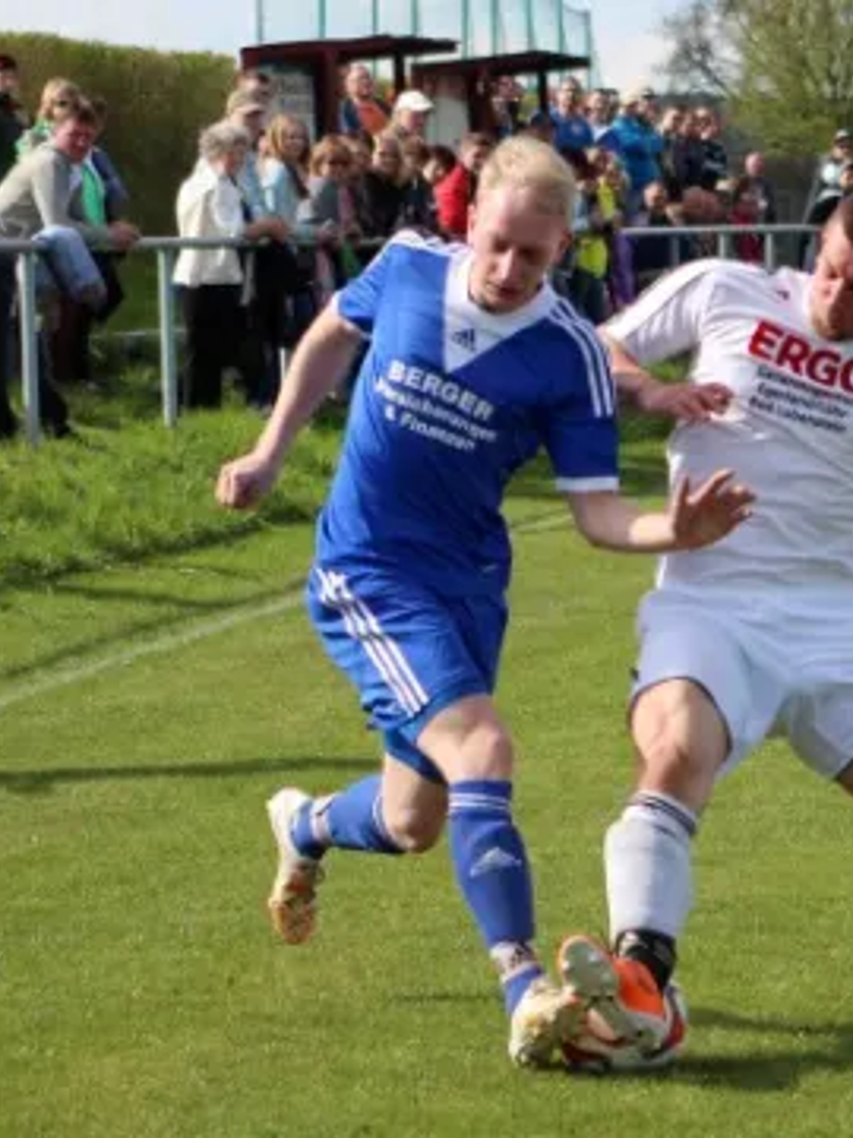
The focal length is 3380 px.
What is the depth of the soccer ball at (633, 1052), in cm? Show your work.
Edges: (566, 1065), (684, 1002)
Actual size ≈ 25.2 cm
Size in the image = √((684 - 566)² + (1065 - 1002)²) = 134 px
Depth = focal length · actual size / size in the image = 3380 · 25.2 / 134 = 635.6 cm
